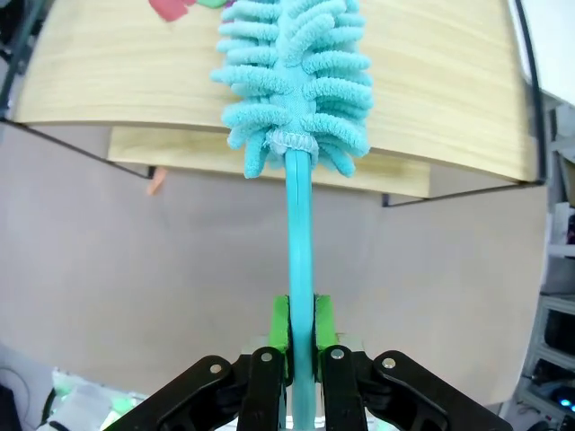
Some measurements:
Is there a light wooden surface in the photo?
Yes, there is a light wooden surface.

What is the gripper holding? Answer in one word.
Duster

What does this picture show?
A black gripper with green fingertips holds a teal fluffy duster by its handle, with the duster's head over a light wooden surface with a black metal frame.

If you measured from the camera, how much farther would the spot at pixel column 526, row 308 be than the teal fluffy duster near column 292, row 73? (in cm) Digits only.
43.3

I'd like the distance from the camera to the spot at pixel column 485, row 404. (in cm) Digits only.
55.6

